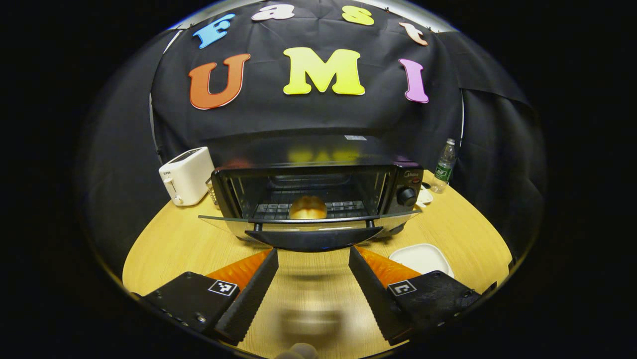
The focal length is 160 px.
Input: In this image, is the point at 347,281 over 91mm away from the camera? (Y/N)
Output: Y
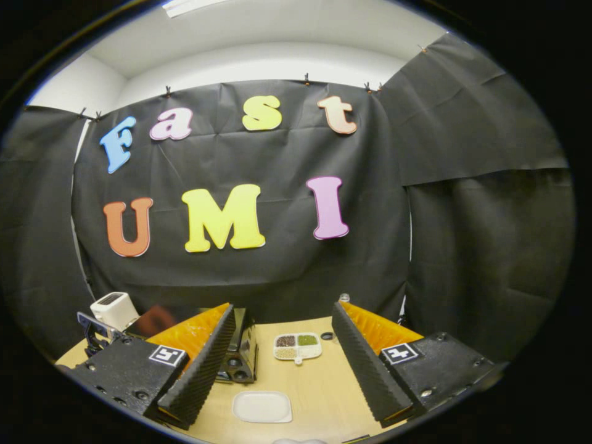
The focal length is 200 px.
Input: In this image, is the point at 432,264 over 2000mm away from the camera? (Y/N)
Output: N
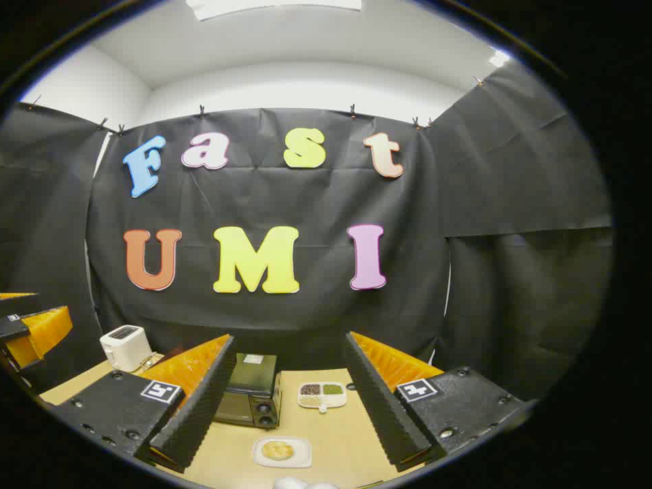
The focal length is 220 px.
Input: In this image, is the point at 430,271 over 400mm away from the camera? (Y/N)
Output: Y
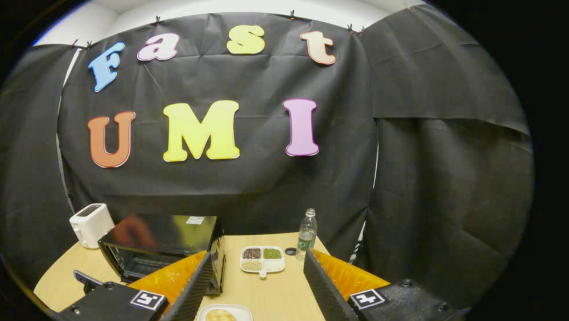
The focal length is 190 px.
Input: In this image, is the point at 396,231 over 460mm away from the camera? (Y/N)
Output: Y
